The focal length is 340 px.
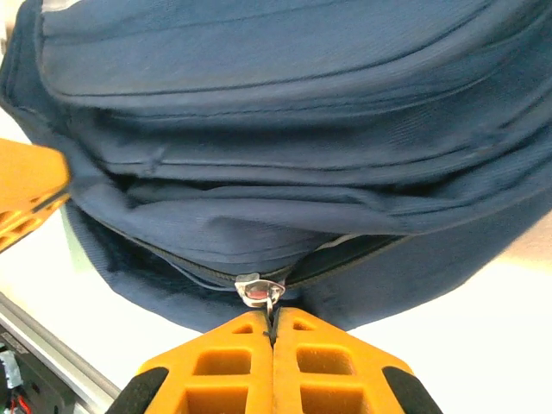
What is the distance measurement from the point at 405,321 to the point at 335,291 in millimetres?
68

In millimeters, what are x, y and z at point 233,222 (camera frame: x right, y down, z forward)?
(-11, 5, 94)

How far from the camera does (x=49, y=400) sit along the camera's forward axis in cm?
30.1

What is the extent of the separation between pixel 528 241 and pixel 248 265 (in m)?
0.115

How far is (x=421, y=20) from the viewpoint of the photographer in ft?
0.229

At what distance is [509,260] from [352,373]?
108 mm

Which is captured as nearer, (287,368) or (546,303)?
(287,368)

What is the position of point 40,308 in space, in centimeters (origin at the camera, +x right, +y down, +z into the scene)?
(-22.2, 9.8, 32.0)

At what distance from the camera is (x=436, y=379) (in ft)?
0.503

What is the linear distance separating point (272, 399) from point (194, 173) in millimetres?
74

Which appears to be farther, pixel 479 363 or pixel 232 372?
pixel 479 363

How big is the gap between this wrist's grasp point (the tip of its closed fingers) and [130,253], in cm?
9.4

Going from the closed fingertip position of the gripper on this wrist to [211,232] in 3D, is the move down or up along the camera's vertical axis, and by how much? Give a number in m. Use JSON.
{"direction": "up", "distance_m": 0.026}

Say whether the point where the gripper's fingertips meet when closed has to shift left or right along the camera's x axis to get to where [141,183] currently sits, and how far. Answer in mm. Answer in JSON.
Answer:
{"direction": "left", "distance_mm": 50}

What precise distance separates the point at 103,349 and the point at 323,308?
0.238 meters

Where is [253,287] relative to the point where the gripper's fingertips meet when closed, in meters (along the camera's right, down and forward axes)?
(-0.007, -0.010, 0.003)

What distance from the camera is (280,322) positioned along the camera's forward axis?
0.269 ft

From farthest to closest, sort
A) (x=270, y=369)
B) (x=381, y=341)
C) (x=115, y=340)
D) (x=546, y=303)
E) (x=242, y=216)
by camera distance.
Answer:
(x=115, y=340)
(x=381, y=341)
(x=546, y=303)
(x=242, y=216)
(x=270, y=369)

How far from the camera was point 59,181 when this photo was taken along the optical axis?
140mm

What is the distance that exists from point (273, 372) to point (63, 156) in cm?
13.6

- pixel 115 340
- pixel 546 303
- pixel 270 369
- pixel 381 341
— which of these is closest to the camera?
pixel 270 369

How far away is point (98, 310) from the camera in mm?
275

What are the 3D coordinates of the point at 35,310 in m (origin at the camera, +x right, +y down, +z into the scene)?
(-0.230, 0.102, 0.324)

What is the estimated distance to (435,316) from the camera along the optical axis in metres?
0.152

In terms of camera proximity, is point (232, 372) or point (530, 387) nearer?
point (232, 372)

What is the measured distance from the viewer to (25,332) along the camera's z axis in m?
0.335

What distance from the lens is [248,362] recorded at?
7.1 centimetres
